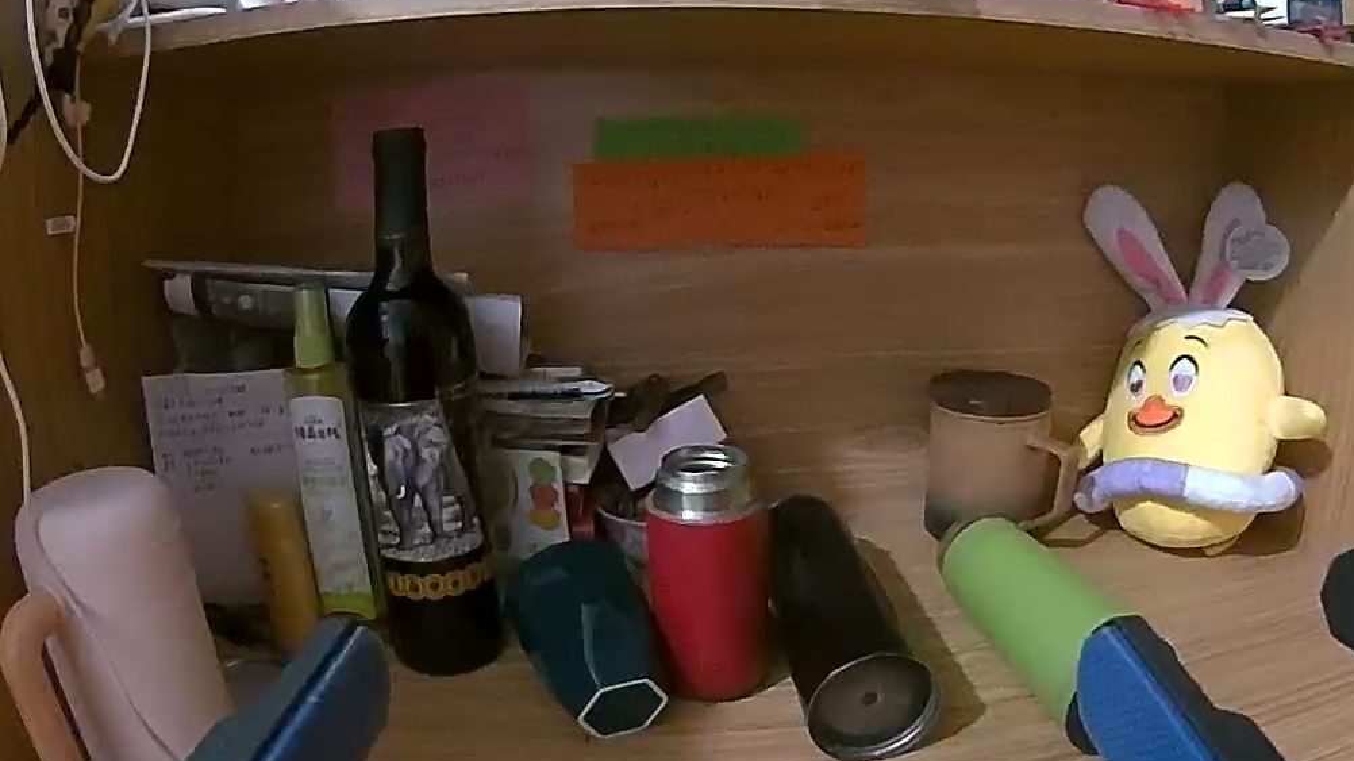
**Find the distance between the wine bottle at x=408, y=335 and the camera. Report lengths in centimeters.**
39.0cm

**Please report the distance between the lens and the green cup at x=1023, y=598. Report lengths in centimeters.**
40.2cm

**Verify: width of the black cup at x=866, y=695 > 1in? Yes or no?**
Yes

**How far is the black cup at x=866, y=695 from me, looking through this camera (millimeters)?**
364mm

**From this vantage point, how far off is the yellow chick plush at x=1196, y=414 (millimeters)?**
505mm

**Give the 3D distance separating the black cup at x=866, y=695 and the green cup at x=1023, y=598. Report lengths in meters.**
0.102m

